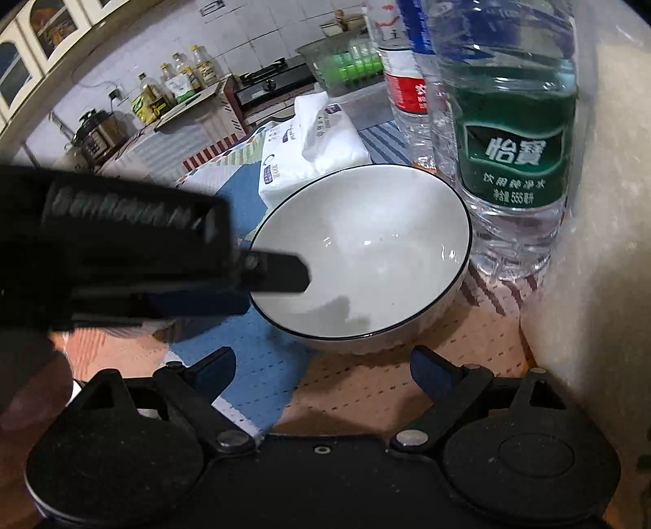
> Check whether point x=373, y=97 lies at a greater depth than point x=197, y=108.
No
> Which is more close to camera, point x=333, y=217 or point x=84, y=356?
Point x=333, y=217
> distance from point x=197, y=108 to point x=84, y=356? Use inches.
39.1 inches
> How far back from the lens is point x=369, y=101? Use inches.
11.6 inches
